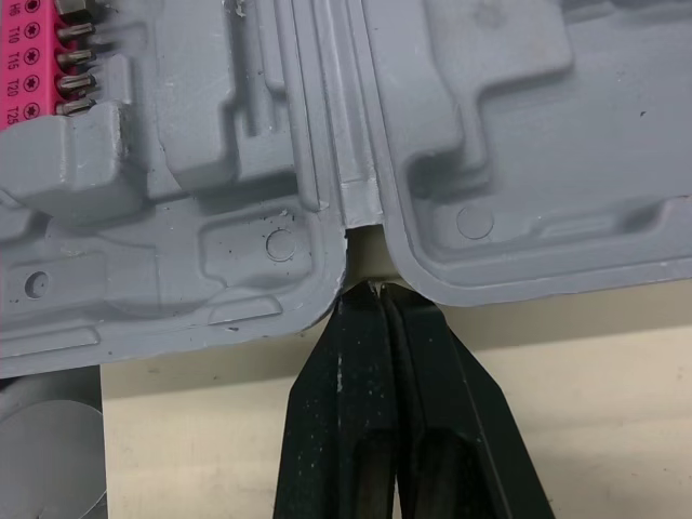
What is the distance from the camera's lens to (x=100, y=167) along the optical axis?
102 mm

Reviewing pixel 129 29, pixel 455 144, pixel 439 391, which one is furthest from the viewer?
pixel 129 29

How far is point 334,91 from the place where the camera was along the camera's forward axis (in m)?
0.091

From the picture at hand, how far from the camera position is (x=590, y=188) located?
91mm

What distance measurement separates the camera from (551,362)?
95mm

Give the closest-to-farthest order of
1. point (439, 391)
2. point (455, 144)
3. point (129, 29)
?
point (439, 391) < point (455, 144) < point (129, 29)

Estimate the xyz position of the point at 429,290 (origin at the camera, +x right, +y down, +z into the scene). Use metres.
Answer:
(0.016, 0.006, 0.082)

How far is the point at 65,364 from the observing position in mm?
92

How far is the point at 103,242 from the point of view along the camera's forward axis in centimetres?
10.7

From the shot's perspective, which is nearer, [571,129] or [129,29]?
[571,129]

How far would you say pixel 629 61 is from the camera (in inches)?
3.69

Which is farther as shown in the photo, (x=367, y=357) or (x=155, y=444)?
(x=155, y=444)

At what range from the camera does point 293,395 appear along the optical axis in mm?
64

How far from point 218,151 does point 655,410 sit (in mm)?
113

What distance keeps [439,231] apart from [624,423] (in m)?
0.058

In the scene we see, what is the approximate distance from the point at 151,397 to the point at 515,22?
12.8 cm

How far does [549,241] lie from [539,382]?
0.032 metres

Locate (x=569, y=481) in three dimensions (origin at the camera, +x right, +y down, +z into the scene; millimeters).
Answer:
(49, 48, 92)

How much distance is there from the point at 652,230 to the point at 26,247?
0.481 feet

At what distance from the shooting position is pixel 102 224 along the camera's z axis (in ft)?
0.355

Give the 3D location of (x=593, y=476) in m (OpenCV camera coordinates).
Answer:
(0.054, 0.047, 0.091)

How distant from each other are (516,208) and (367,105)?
0.129 ft

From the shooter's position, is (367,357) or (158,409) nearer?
(367,357)
